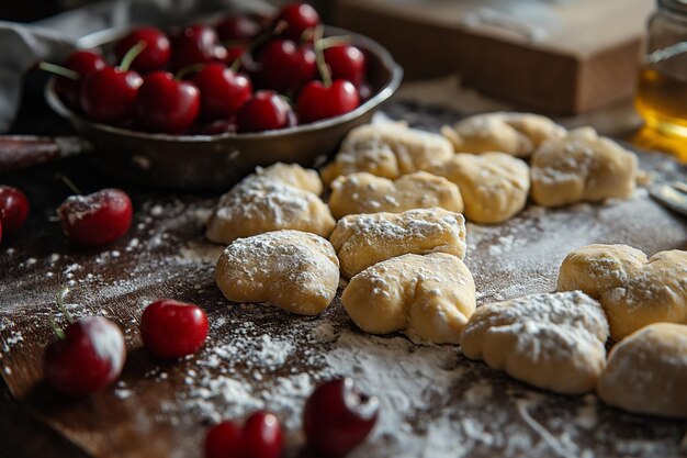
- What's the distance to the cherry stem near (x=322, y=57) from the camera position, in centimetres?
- 51.0 cm
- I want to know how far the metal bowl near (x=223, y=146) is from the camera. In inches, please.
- 18.3 in
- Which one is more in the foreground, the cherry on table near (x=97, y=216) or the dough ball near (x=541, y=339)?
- the dough ball
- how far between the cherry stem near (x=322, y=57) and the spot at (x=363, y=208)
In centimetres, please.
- 8.8 cm
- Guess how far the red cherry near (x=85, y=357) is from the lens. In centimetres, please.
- 36.8 cm
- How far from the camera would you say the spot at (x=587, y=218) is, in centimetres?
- 46.4 cm
